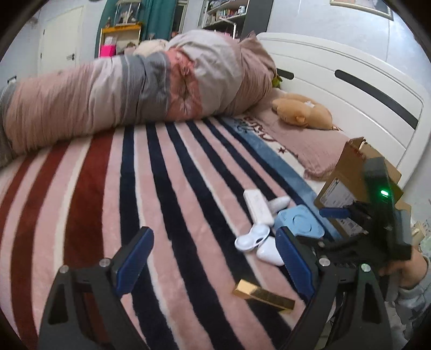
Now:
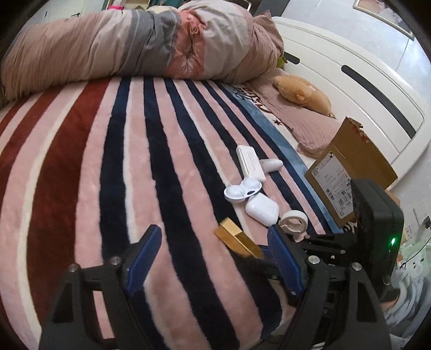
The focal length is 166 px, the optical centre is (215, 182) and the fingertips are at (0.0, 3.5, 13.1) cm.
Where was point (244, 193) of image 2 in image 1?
[253, 242]
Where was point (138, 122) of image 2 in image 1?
[147, 181]
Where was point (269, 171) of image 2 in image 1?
[277, 211]
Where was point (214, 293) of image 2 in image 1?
[229, 330]
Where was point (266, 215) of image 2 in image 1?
[276, 257]
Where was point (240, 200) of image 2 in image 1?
[250, 249]
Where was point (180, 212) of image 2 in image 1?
[197, 267]
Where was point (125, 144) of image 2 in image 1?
[139, 206]
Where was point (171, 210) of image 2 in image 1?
[188, 267]
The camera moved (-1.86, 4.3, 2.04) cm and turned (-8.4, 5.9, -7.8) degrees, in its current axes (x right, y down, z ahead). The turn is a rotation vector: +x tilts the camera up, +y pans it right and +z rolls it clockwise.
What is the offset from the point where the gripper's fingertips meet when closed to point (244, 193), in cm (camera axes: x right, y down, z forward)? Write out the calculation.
Match in image 1: (253, 242)
Lens distortion: too large to triangulate
Depth ≈ 22.0 cm
Right of the camera = (x − centre x) × depth ÷ focal length = (244 − 215) × 22.0 ÷ 166 = 3.8 cm
Down from the camera = (y − centre y) × depth ÷ focal length = (193 − 182) × 22.0 ÷ 166 = 1.5 cm
Offset = (right, down, depth) − fingertips = (3.8, 1.5, 22.0) − (0.0, 3.5, 13.1) = (3.8, -2.0, 8.9) cm
If I closed now, would that point be between the fingertips? no
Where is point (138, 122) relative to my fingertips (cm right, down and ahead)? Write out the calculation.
Match in image 1: (147, 181)
Lens distortion: too large to triangulate
Depth ≈ 26.4 cm
Right of the camera ≈ -14.0 cm
Down from the camera ≈ -10.8 cm
Offset = (right, down, depth) − fingertips = (-14.0, -10.8, 26.4) − (0.0, 3.5, 13.1) = (-14.0, -14.3, 13.3) cm
If I closed now, would that point be between the fingertips? no
